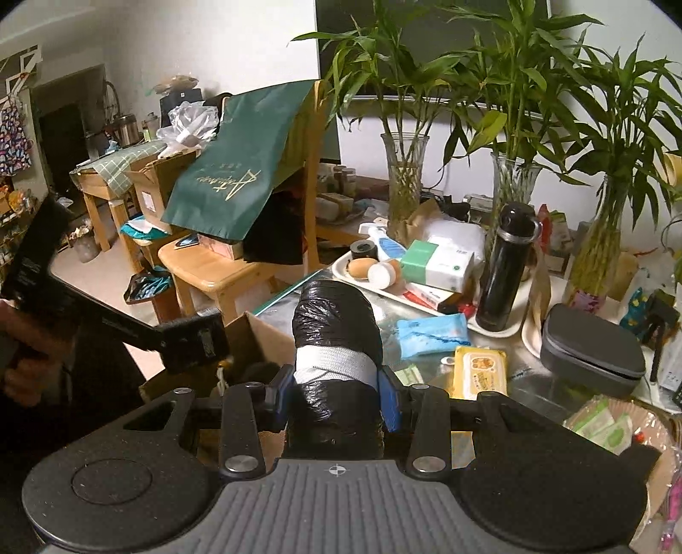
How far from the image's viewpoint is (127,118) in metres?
1.67

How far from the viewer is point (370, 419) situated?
0.10 meters

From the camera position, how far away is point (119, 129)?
1.72 metres

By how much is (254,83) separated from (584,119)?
5.091 feet

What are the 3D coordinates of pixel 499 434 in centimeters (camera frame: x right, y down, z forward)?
(3.6, 3.1, 6.0)

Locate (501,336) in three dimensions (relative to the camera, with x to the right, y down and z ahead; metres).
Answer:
(0.294, 0.073, 0.519)

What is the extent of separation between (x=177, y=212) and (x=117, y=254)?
1.55 m

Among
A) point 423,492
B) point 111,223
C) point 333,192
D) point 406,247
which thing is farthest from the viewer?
point 111,223

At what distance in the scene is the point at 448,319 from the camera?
0.55 m

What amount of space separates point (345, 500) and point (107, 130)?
298.3cm

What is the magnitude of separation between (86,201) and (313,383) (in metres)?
2.65

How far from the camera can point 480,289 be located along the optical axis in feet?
1.92

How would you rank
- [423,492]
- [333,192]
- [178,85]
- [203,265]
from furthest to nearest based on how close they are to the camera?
[178,85] → [333,192] → [203,265] → [423,492]

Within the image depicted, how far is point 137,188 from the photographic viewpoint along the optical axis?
1.11m

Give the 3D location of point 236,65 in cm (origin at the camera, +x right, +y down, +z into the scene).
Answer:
(-57.3, -130.5, 139.4)

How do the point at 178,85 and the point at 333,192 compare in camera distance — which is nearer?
the point at 333,192

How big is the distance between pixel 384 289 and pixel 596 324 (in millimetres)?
429

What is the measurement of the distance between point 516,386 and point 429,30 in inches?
44.99

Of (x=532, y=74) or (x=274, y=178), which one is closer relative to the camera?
(x=532, y=74)

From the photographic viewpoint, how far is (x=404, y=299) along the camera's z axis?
0.63 m

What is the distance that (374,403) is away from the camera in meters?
0.11

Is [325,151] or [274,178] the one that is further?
[325,151]

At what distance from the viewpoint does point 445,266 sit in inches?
22.67
